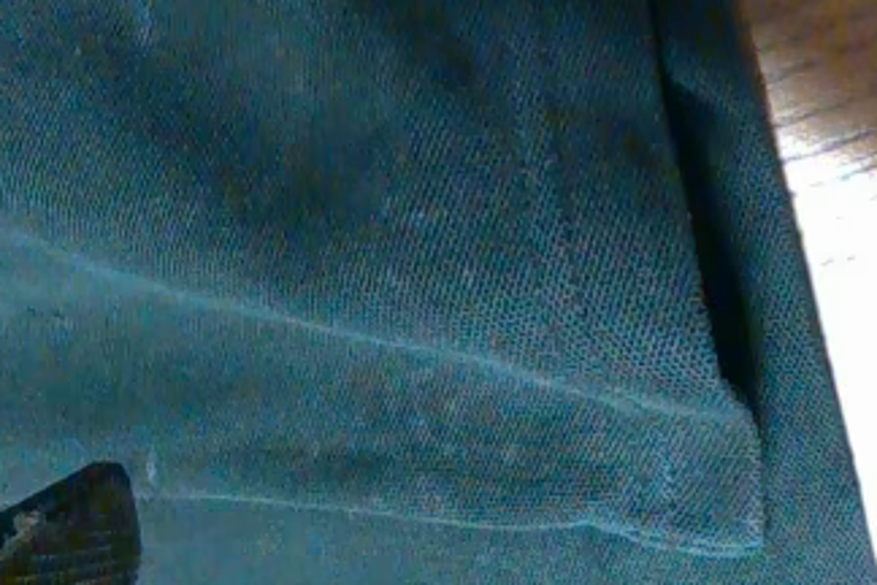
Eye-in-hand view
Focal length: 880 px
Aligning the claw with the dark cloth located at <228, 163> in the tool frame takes 4.9 cm to the left and 2.1 cm up.
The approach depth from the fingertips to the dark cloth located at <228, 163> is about 5.8 cm.
